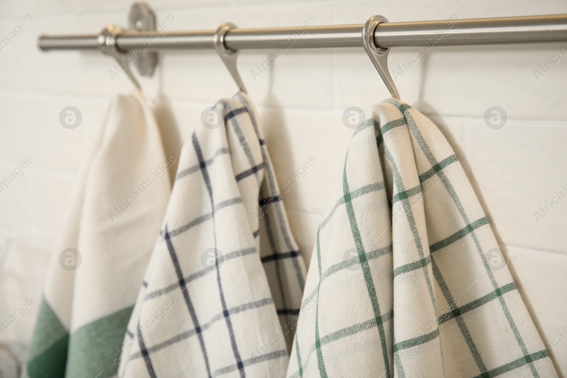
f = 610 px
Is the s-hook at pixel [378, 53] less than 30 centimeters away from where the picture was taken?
No.

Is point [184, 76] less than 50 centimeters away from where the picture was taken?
No.

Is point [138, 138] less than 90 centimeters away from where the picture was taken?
Yes.

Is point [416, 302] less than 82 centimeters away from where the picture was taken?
Yes.

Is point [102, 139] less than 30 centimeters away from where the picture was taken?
No.

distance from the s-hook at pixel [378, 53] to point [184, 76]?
Around 25.5 centimeters.

